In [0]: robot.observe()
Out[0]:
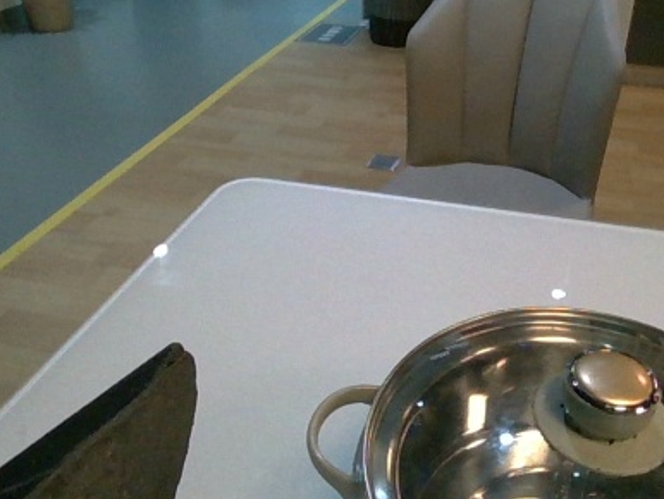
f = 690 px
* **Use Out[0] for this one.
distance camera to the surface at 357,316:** 70.4 centimetres
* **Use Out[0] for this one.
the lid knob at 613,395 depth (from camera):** 32.5 centimetres
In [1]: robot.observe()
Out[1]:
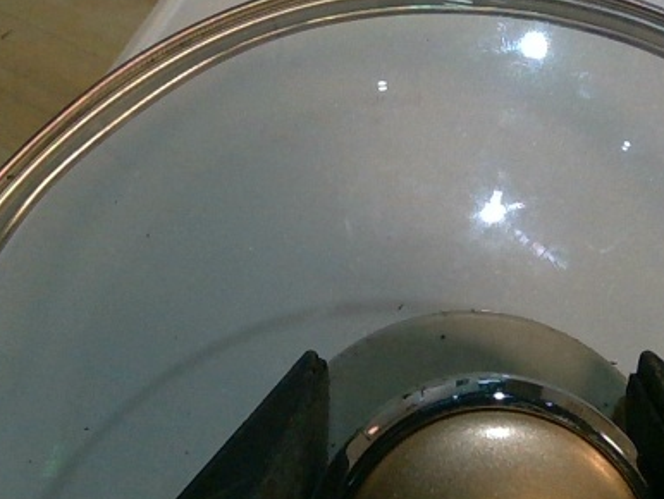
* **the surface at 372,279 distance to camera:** 20.9 centimetres
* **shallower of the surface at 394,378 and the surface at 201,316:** The surface at 394,378
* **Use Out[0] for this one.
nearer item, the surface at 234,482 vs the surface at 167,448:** The surface at 167,448
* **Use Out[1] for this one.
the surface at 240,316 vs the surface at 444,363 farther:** The surface at 240,316
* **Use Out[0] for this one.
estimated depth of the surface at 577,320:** 44.0 centimetres
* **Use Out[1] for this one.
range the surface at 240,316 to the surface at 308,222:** 3.4 centimetres
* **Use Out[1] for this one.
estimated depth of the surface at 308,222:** 20.6 centimetres
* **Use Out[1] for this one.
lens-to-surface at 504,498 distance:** 7.7 centimetres
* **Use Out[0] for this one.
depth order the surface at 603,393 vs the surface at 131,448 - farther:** The surface at 603,393
